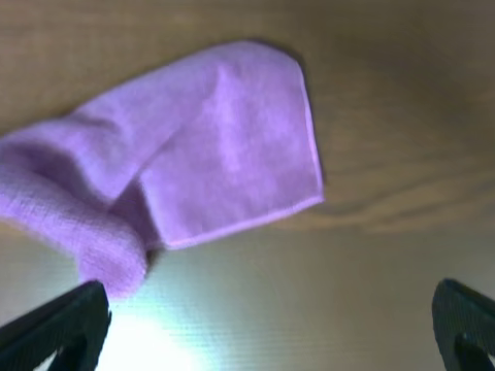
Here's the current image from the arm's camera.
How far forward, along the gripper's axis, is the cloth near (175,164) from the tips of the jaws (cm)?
Still 18.6 centimetres.

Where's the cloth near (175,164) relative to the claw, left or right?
Left!

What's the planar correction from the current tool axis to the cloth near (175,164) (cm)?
Shift 7.5 centimetres left and 2.9 centimetres down.

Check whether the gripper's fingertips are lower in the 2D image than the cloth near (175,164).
Yes.

